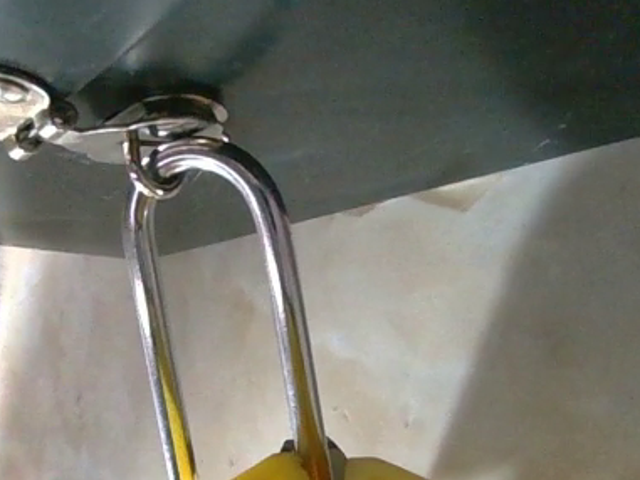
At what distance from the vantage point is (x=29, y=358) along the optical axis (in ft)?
0.893

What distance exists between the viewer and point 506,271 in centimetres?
11.1

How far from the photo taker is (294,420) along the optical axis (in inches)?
3.28

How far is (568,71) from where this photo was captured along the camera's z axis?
0.247ft

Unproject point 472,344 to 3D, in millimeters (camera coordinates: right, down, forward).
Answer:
(26, 18, 114)

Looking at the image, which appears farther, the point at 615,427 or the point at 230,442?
the point at 230,442

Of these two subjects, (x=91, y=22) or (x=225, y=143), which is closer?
(x=91, y=22)

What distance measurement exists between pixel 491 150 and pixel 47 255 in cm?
21.8

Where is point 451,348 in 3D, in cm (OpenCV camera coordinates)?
(2.3, 1.9, 11.7)

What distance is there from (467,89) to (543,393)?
0.051 m

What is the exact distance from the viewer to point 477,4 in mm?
61

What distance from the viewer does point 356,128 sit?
0.093 meters

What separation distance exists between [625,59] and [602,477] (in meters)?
0.059

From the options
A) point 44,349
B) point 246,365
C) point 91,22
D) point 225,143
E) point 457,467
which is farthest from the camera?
point 44,349

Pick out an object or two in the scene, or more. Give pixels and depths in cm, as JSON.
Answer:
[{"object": "small silver clasp", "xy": [141, 113], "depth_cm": 8.2}]

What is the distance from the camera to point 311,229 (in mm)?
149

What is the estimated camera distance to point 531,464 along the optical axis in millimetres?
103
